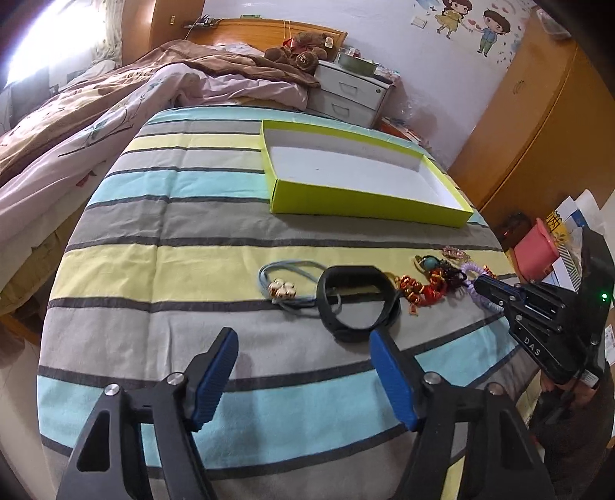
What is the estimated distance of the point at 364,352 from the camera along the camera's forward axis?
0.150 metres

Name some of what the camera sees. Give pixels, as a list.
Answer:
- black bracelet (358,304)

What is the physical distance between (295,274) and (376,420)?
4.60 inches

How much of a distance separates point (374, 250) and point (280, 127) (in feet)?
0.659

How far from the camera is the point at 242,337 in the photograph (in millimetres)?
135

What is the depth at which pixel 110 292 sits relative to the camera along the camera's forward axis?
117mm

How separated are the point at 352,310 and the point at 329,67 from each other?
1295 millimetres

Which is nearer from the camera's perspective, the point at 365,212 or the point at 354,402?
the point at 354,402

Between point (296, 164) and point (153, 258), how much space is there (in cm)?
19.0

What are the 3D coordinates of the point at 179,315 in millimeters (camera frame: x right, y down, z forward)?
(-78, 29, 131)

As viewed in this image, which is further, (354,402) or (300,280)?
(300,280)

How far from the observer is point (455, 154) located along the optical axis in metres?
1.299

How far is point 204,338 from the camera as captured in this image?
0.128 m

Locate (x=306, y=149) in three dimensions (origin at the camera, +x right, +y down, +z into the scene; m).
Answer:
(0.001, -0.160, 0.288)

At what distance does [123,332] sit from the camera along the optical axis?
0.357ft

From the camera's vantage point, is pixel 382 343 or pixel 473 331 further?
pixel 473 331

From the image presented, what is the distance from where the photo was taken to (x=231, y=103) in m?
0.681

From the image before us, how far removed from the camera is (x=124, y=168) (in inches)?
7.41
